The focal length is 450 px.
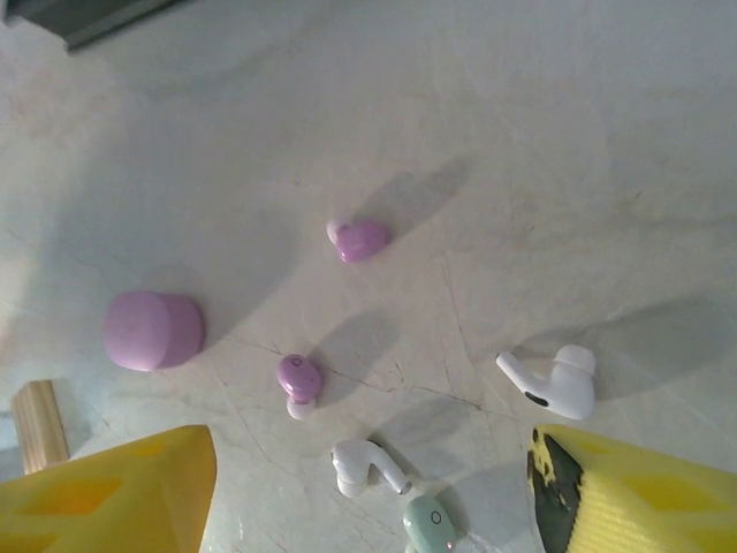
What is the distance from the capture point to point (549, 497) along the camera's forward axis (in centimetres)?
8.3

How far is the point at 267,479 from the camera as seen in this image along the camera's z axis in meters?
0.21

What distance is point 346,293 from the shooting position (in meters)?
0.20

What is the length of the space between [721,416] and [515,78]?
12.7 centimetres

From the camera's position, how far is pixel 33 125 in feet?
1.18

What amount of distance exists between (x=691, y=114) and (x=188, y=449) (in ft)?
0.54

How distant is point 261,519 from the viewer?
21.2 centimetres

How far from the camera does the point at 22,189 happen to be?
364 millimetres

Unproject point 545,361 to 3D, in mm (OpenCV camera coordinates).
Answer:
(62, 28, 153)

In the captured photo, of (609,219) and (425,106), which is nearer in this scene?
(609,219)

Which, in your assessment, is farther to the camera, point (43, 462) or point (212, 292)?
point (43, 462)

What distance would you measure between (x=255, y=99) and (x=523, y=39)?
0.13 meters

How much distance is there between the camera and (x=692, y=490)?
67mm

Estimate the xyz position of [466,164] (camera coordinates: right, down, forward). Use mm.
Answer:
(40, -43, 172)

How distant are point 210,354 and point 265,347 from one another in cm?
3.9

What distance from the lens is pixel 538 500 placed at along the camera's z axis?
88 mm

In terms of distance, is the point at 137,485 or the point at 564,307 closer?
the point at 137,485

